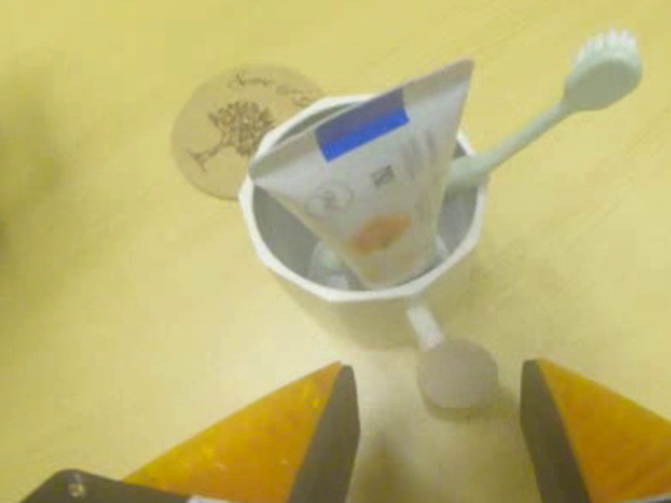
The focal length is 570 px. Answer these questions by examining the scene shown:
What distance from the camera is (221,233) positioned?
0.942 feet

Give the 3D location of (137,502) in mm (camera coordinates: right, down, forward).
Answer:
(-35, 49, 85)

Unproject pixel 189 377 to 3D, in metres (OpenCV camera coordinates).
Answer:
(-0.069, 0.068, 0.256)

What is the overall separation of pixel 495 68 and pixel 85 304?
0.895 feet

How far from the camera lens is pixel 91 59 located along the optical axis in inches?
14.26

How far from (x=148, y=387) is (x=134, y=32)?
27.8cm

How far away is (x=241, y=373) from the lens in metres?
0.253

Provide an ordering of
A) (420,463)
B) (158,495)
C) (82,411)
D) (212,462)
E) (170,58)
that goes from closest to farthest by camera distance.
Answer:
(158,495)
(212,462)
(420,463)
(82,411)
(170,58)

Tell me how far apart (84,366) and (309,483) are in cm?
20.9

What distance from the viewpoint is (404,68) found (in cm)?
31.2

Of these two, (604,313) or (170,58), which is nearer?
(604,313)

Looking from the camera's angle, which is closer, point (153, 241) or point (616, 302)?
point (616, 302)

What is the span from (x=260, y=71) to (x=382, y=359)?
0.678 ft

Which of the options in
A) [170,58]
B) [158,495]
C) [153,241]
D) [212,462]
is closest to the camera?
[158,495]

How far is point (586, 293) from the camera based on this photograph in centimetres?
23.8

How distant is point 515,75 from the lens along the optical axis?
298mm

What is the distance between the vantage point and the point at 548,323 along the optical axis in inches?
9.28

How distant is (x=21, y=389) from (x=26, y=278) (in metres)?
0.072

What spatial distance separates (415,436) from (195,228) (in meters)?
0.158

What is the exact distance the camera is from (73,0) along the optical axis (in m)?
0.396

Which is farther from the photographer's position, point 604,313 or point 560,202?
point 560,202

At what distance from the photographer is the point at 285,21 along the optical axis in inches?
13.68

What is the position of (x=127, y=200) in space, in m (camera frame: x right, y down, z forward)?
(-0.118, -0.029, 0.307)
